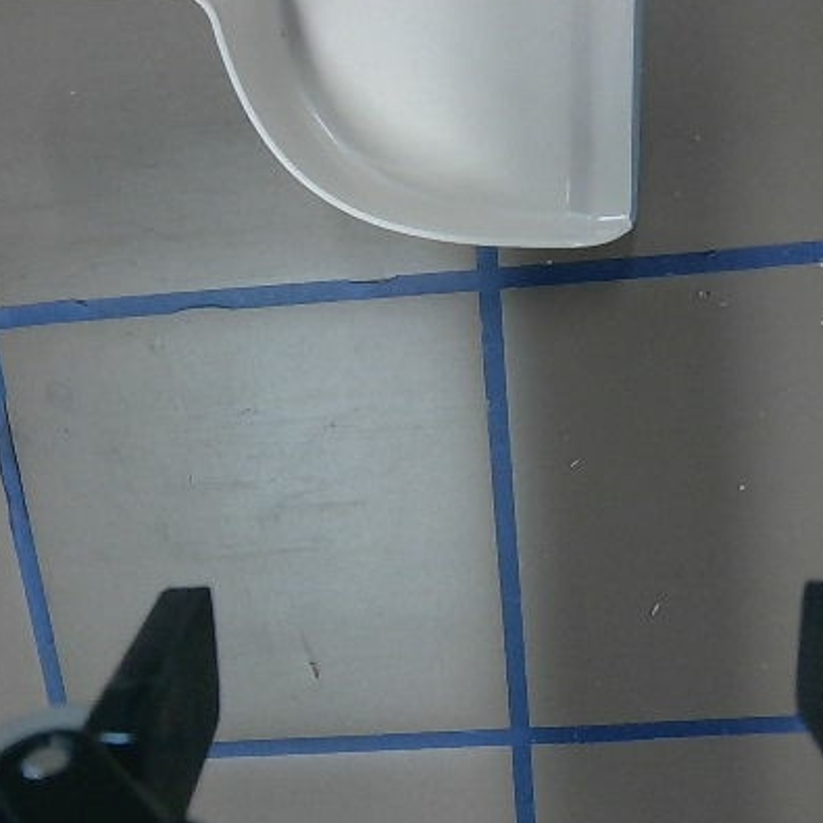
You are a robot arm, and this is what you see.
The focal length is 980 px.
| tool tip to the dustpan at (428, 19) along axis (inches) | 10.9 |
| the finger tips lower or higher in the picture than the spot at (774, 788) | higher |
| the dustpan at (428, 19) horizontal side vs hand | left |
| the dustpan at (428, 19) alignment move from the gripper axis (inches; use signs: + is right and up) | [-0.9, 4.9] |
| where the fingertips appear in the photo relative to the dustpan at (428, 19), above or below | below |
